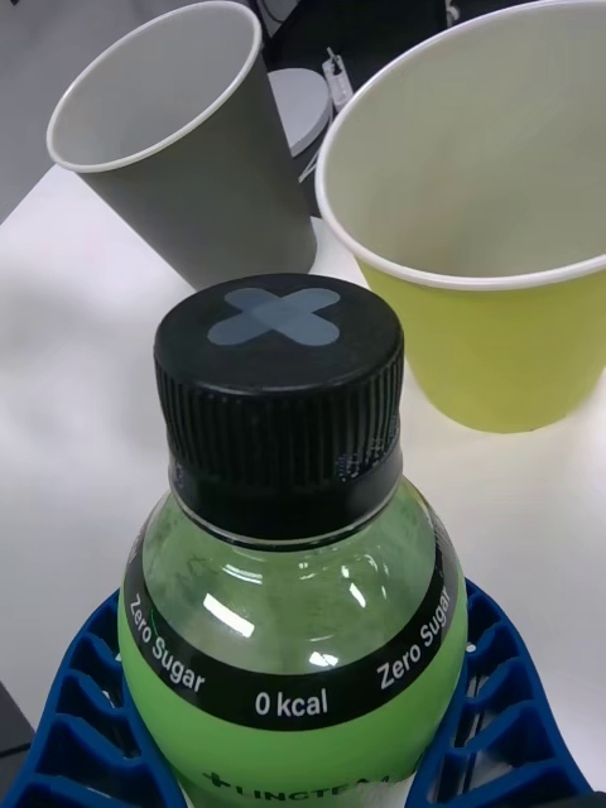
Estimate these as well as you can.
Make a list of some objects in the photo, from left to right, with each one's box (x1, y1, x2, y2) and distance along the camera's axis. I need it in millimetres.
1. gray paper cup: [47, 0, 316, 289], 539 mm
2. white round object: [269, 68, 332, 157], 1928 mm
3. yellow paper cup: [316, 0, 606, 432], 381 mm
4. white power strip: [322, 48, 354, 112], 1947 mm

